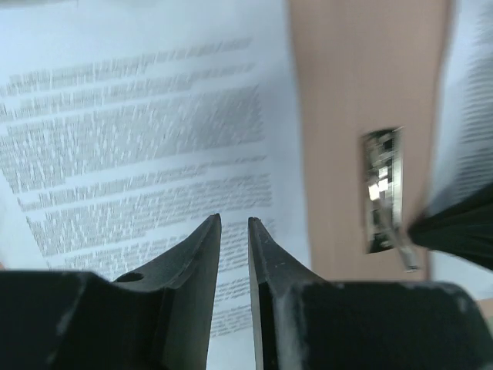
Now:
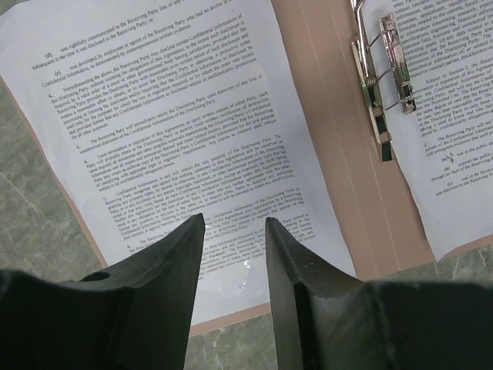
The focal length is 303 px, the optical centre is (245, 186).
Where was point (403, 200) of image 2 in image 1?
hidden
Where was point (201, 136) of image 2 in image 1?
hidden
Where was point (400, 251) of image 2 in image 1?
hidden
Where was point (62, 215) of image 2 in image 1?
hidden
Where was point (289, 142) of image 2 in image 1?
hidden
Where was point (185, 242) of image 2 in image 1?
on the gripper
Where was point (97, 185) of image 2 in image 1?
hidden
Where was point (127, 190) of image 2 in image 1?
hidden
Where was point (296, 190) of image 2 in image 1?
hidden
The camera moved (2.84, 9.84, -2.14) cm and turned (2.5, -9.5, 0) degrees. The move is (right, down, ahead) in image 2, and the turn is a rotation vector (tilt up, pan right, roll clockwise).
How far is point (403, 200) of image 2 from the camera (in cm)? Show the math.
In image 1: hidden, so can't triangulate
Depth by eye ≈ 25.8 cm
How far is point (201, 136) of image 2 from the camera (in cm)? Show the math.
In image 1: hidden, so can't triangulate
Depth by eye ≈ 24.4 cm
